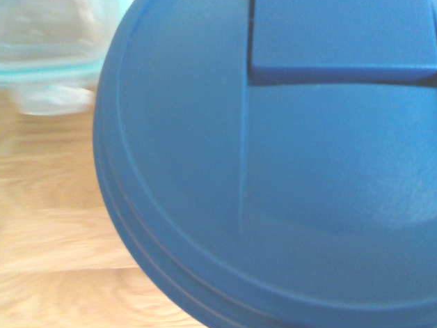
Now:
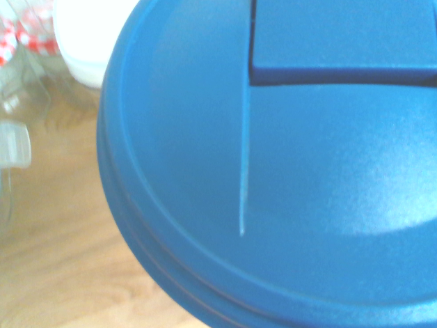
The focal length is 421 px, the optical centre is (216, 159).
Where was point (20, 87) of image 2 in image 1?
out of view
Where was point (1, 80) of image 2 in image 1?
out of view
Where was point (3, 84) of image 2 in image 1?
out of view
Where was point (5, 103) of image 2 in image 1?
out of view
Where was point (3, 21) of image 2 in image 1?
out of view
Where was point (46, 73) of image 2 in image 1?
out of view
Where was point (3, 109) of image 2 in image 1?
out of view
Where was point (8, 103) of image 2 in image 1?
out of view
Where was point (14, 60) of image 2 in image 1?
out of view
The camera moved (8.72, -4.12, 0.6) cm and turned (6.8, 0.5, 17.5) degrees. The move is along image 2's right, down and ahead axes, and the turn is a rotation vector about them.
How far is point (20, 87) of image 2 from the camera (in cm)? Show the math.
In image 1: out of view, so can't triangulate
Depth ≈ 42.2 cm
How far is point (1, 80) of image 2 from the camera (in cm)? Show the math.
In image 1: out of view, so can't triangulate
Depth ≈ 39.7 cm
